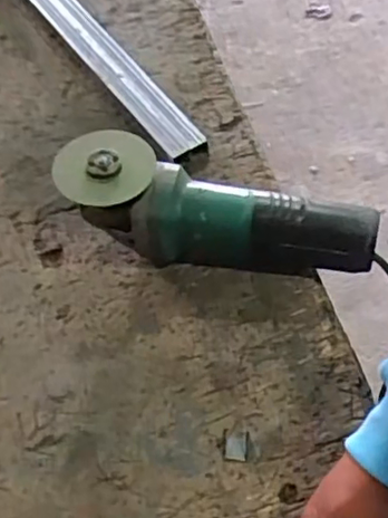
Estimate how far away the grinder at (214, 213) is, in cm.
60.4
